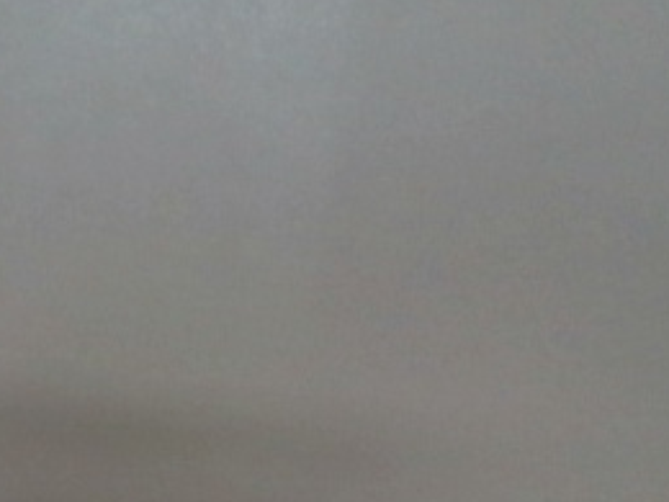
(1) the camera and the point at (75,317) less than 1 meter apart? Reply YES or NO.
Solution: YES.
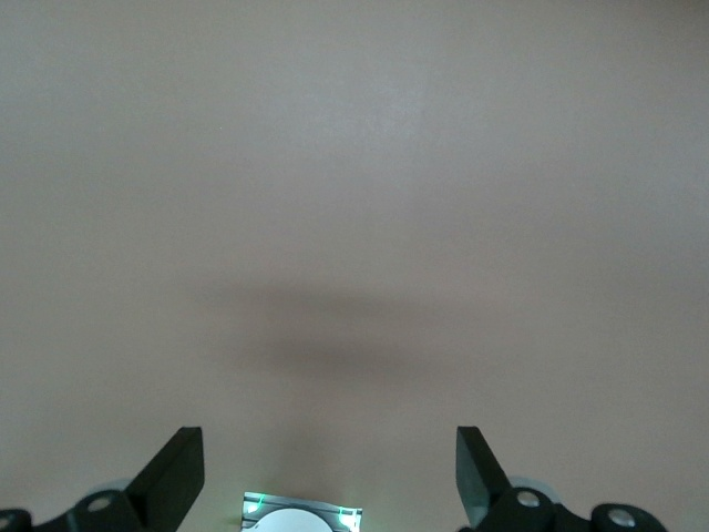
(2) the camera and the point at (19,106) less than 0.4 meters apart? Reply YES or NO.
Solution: NO.
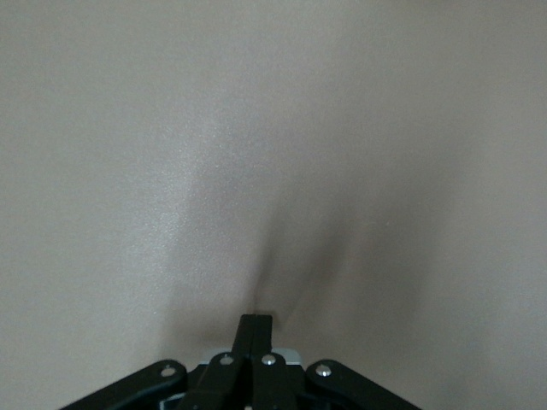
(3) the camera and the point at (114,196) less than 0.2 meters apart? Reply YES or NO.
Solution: YES.
